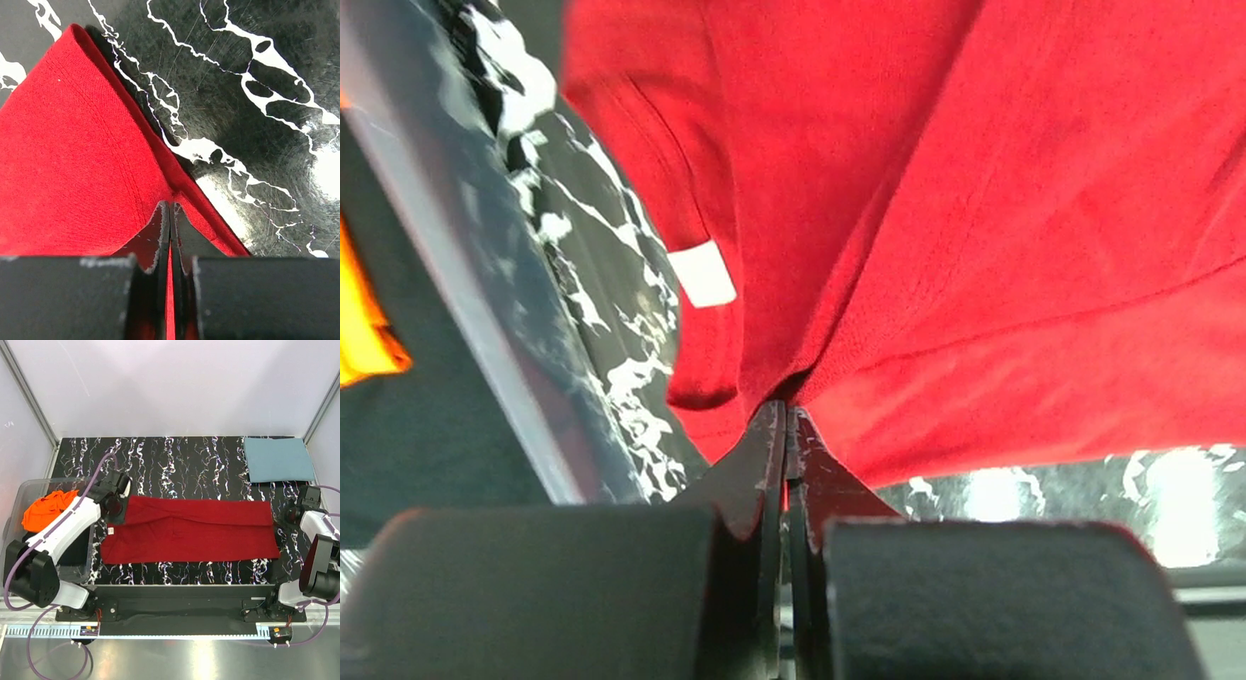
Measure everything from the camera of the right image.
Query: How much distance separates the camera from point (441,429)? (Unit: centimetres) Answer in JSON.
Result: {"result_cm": 27.1}
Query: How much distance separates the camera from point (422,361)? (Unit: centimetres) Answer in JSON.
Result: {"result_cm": 24.8}
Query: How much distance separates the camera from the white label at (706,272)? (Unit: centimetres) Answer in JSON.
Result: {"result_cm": 23.3}
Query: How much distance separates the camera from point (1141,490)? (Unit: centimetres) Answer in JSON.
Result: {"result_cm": 27.6}
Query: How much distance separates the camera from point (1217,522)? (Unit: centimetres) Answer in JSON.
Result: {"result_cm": 27.9}
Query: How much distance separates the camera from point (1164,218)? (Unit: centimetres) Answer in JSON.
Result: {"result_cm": 21.2}
